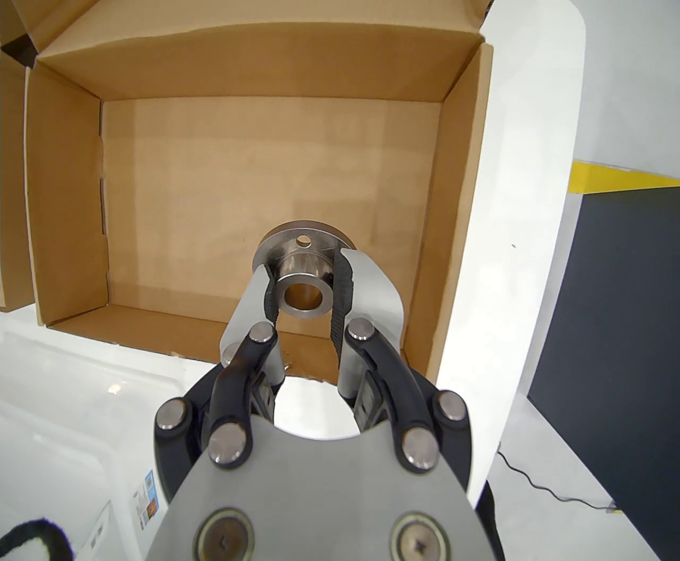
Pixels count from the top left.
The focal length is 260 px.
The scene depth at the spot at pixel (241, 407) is sixty-four millimetres.
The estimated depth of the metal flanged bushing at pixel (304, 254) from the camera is one hundred twenty-four millimetres.
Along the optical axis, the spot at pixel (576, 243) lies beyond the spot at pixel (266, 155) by five hundred seventy-nine millimetres.
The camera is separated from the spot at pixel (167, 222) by two hundred thirty-nine millimetres.
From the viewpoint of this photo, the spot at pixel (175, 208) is two hundred thirty-five millimetres away.
